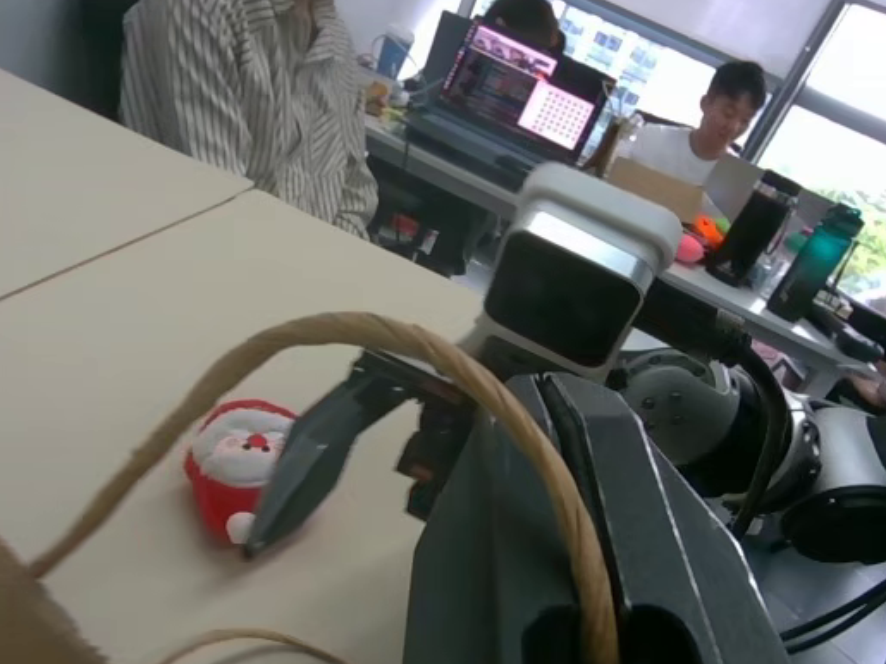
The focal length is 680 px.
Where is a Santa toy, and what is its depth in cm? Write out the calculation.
Location: (238, 465)
Edge pixels: (203, 523), (256, 399)
Size in the image = √((256 - 203)² + (523 - 399)²) = 135 px
Actual size ≈ 6.6 cm
Distance = focal length · actual size / size in the image = 680 · 6.6 / 135 = 33.2 cm
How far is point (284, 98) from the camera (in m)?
1.10
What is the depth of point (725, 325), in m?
0.27
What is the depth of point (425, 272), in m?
0.69
